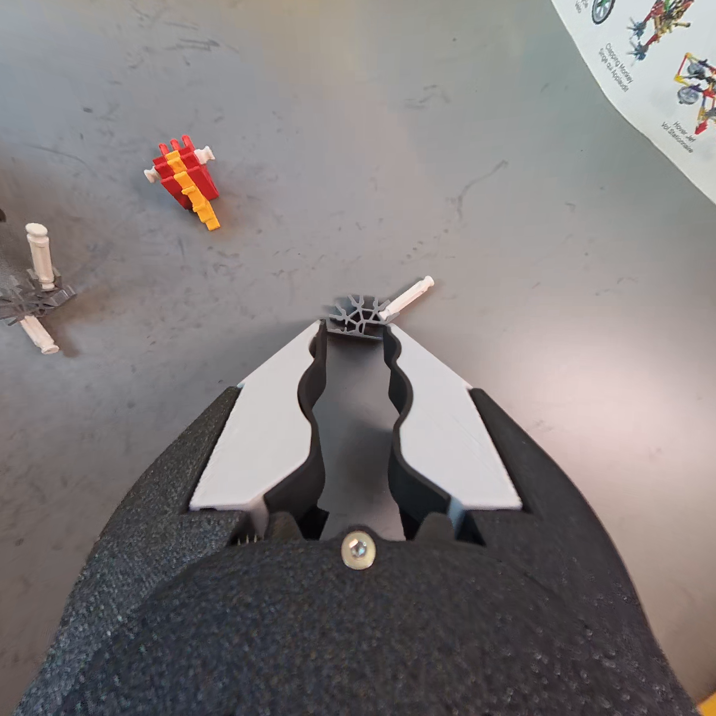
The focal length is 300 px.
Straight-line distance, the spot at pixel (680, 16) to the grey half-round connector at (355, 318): 0.201 meters.
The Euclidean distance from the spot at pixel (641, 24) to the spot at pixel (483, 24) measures 0.079 meters.
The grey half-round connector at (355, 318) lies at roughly 0.155 meters from the camera.
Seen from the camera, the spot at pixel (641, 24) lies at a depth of 0.148 meters.
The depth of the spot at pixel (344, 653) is 0.041 meters.
